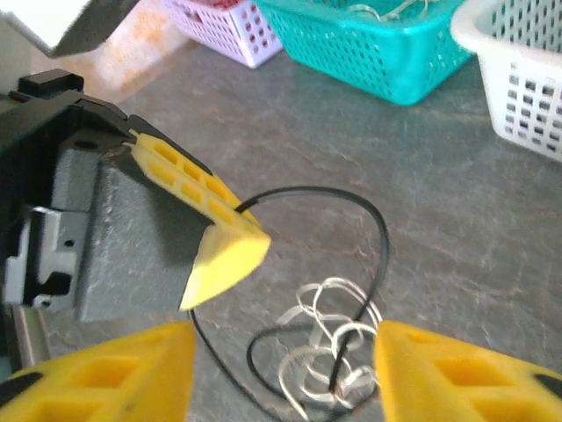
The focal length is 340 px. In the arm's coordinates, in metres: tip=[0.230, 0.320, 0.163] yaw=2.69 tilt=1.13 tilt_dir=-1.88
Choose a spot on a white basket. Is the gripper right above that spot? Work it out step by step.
White basket: pixel (523, 61)
Spot straight below the gripper: (355, 410)
Gap right in the image ≈ 0.124 m
Gap up in the image ≈ 0.149 m
Image right, in the arm's axes = (cos(yaw), sin(yaw)) = (cos(2.69), sin(2.69)) = (-0.900, 0.436)
Image up, in the arm's axes = (-sin(yaw), cos(yaw)) = (-0.436, -0.900)
Move = gap right × image right + gap up × image up = 0.124 × (-0.900, 0.436) + 0.149 × (-0.436, -0.900) = (-0.177, -0.080) m
Goal = tip + move = (0.230, 0.320) + (-0.177, -0.080) = (0.053, 0.240) m
Distance to move = √((-0.177)² + (-0.080)²) = 0.194 m
Lined up (within 0.02 m)? 0.194 ≥ 0.02, so no
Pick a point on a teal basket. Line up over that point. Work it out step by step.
Teal basket: pixel (397, 59)
Spot straight below the gripper: (355, 410)
Gap right in the image ≈ 0.071 m
Gap up in the image ≈ 0.233 m
Image right, in the arm's axes = (cos(yaw), sin(yaw)) = (cos(2.69), sin(2.69)) = (-0.900, 0.436)
Image up, in the arm's axes = (-sin(yaw), cos(yaw)) = (-0.436, -0.900)
Move = gap right × image right + gap up × image up = 0.071 × (-0.900, 0.436) + 0.233 × (-0.436, -0.900) = (-0.165, -0.179) m
Goal = tip + move = (0.230, 0.320) + (-0.165, -0.179) = (0.065, 0.141) m
Distance to move = √((-0.165)² + (-0.179)²) = 0.243 m
Lined up before moving (within 0.02 m)? 0.243 ≥ 0.02, so no
